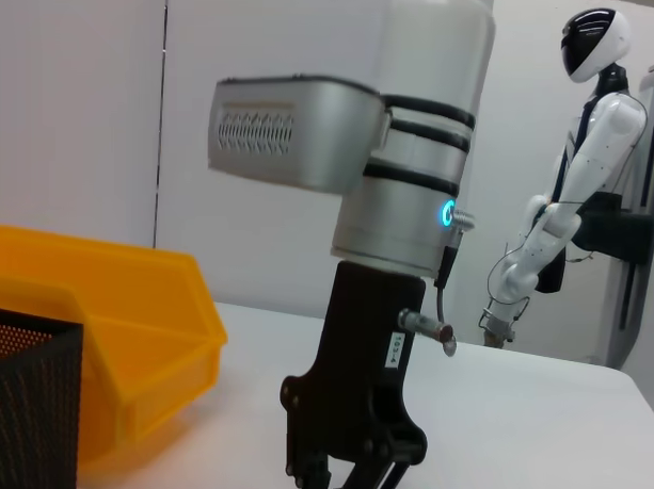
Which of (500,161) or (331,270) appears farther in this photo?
(500,161)

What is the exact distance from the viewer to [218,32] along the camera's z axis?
0.820 meters

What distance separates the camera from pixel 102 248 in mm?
517

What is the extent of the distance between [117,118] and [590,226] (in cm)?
150.6

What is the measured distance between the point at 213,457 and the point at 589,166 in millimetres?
1563

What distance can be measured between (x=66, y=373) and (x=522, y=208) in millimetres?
2255

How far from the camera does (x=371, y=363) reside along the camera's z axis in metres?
0.315

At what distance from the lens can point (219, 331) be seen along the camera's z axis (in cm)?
50.1

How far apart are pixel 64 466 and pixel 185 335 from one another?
167 mm

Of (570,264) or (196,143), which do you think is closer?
(196,143)

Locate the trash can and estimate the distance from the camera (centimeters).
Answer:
(115, 331), 51.5 centimeters

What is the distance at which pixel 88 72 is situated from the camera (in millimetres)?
704

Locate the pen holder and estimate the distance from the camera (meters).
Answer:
(31, 407), 0.310 meters

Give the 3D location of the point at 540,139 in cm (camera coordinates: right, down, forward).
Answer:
(76.6, -38.0, 236.1)

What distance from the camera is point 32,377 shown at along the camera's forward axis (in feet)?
1.011

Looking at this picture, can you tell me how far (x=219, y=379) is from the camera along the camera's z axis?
58.3cm

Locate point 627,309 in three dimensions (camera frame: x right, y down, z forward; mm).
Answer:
(869, 189, 1904)

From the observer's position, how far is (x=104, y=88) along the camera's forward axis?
73.6 centimetres

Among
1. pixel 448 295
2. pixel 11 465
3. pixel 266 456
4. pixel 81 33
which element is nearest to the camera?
pixel 11 465
